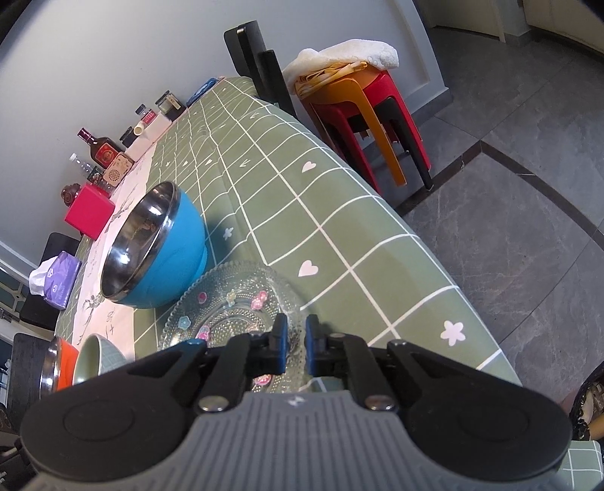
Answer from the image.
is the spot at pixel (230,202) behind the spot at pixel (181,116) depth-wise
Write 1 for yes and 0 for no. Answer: 0
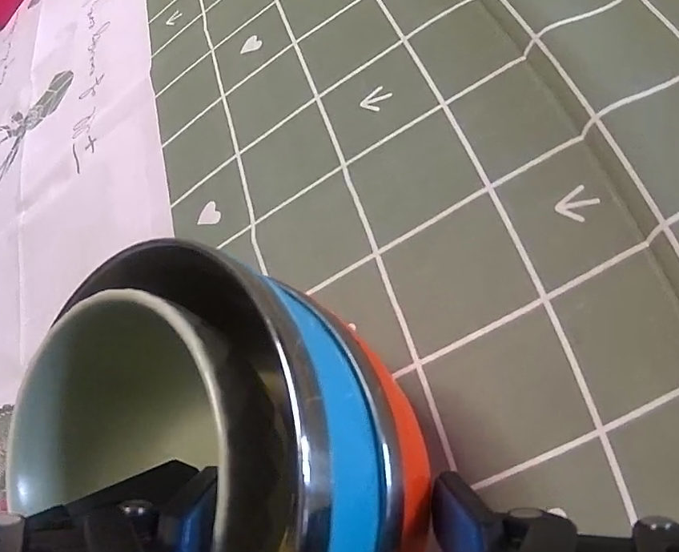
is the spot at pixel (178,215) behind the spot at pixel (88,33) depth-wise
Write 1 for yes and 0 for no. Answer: 0
